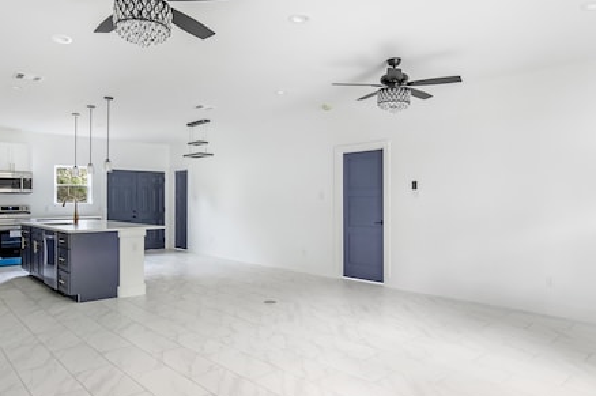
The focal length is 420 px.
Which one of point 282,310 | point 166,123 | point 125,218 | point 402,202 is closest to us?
point 282,310

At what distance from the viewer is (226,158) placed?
8815mm

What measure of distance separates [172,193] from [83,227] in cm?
526

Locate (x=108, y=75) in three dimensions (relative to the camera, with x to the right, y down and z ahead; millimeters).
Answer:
(-2257, -1453, 4771)

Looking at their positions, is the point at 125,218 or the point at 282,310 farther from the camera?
the point at 125,218

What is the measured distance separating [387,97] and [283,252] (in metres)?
3.99

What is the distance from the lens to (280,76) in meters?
5.07

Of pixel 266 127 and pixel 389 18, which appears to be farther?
pixel 266 127

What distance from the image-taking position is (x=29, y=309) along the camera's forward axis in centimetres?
462

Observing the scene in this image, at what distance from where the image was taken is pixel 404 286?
606cm

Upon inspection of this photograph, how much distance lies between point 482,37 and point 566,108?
1.57m

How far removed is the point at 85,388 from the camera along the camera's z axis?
2740 mm

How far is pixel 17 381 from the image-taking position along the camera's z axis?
2.80 m

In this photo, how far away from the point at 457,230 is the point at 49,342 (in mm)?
4772

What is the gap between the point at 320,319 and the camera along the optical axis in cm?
457

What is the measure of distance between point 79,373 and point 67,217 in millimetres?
6749

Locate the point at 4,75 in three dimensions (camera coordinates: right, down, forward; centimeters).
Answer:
(-348, -145, 466)

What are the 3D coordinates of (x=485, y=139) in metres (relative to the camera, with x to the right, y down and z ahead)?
(2.27, -0.72, 5.35)

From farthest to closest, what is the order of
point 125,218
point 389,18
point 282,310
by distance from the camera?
1. point 125,218
2. point 282,310
3. point 389,18

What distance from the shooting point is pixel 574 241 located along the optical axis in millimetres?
4772

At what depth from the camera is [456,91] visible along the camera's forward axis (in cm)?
554

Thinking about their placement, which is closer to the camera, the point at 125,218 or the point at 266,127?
the point at 266,127

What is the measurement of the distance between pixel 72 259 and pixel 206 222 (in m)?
4.48
